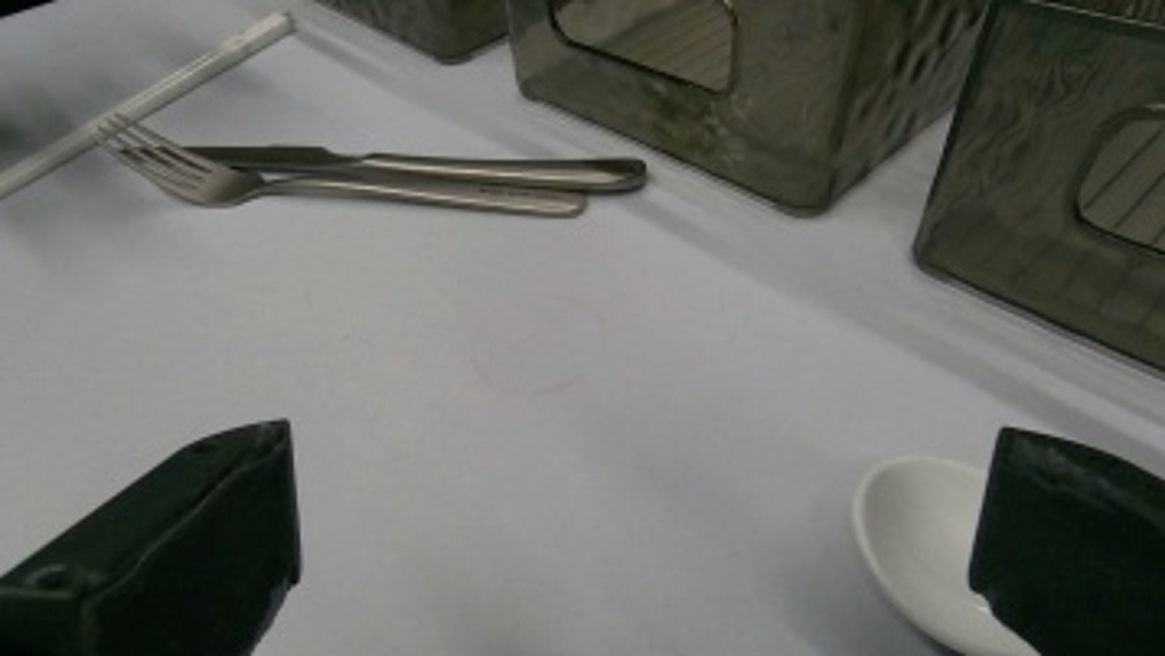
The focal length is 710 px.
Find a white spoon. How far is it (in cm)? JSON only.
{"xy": [918, 497], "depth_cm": 14.8}
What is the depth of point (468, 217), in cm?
25.1
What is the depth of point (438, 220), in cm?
25.0
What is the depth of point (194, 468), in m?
0.068
